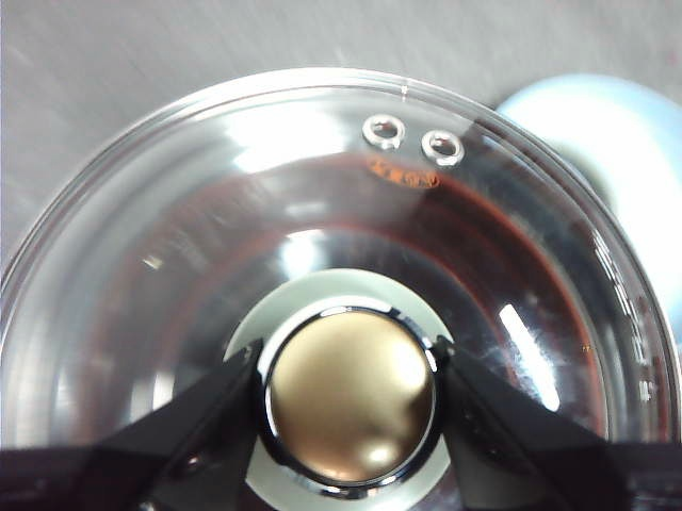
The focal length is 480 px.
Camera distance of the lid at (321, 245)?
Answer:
16.1 cm
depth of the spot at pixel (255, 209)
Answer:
15.8 cm
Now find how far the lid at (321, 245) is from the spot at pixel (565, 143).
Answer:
27.7 cm
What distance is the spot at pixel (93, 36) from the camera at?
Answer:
38.1 cm
